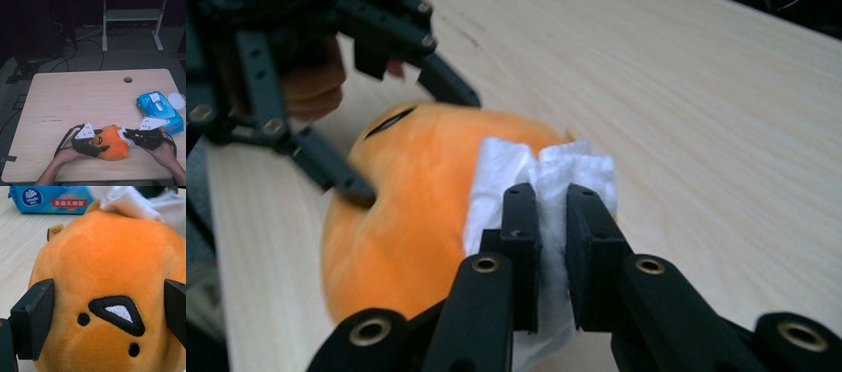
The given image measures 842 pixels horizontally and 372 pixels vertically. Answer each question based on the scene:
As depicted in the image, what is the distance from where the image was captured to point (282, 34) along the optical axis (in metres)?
0.156

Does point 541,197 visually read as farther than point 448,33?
No

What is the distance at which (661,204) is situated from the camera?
0.752 ft

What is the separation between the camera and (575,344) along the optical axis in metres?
0.172

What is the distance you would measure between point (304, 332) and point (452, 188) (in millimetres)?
136

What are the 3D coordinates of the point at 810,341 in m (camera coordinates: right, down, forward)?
(0.047, 0.024, 0.053)

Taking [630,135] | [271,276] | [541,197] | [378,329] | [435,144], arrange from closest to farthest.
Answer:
1. [378,329]
2. [541,197]
3. [435,144]
4. [271,276]
5. [630,135]

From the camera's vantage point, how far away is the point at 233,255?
20.6 cm

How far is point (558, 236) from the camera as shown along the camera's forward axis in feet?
0.317

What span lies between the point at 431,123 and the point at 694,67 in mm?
312

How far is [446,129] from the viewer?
129mm

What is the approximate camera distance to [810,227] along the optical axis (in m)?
0.217

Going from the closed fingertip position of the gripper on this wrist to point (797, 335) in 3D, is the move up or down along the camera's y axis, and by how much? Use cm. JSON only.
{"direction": "down", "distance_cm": 1.8}

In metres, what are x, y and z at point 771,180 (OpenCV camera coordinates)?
(0.187, -0.004, 0.242)

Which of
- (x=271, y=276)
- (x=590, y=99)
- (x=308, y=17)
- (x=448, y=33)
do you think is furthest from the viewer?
(x=448, y=33)

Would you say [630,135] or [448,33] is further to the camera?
[448,33]

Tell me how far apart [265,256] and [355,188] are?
0.118 meters

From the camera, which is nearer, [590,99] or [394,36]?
[394,36]

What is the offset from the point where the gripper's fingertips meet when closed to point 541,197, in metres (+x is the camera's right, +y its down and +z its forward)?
(0.000, -0.003, -0.010)

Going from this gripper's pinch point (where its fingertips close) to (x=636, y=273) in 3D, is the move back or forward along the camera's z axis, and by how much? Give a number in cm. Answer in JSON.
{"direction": "back", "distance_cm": 4.8}

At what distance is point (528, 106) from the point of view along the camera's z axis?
299 mm

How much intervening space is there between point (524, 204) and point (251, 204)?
23.4 centimetres

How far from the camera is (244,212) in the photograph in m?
0.226

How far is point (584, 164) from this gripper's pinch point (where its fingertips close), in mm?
21

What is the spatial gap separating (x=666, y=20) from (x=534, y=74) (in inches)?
7.86

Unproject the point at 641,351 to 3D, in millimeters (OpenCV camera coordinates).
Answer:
(23, 29, 60)
